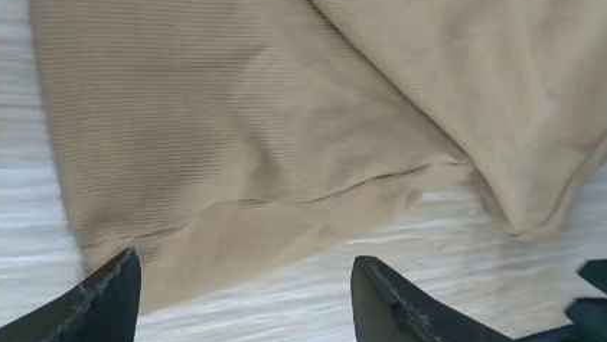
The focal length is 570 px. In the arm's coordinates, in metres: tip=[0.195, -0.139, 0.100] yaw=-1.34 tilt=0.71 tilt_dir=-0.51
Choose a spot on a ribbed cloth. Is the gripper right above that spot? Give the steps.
Ribbed cloth: at (304, 35)
Where the gripper would land: (137, 164)
Error right in the image ≈ 0.076 m
Error up in the image ≈ 0.045 m
Image right, in the arm's axes = (cos(yaw), sin(yaw)) = (cos(-1.34), sin(-1.34)) = (0.229, -0.973)
Image up, in the arm's axes = (-sin(yaw), cos(yaw)) = (0.973, 0.229)
Move = error right · image right + error up · image up = 0.076 · (0.229, -0.973) + 0.045 · (0.973, 0.229) = (0.061, -0.064) m
Target = tip + move = (0.195, -0.139) + (0.061, -0.064) = (0.256, -0.203) m
Length of the move = √(0.061² + (-0.064)²) = 0.088 m
Lined up (within 0.02 m)? 0.088 ≥ 0.02, so no
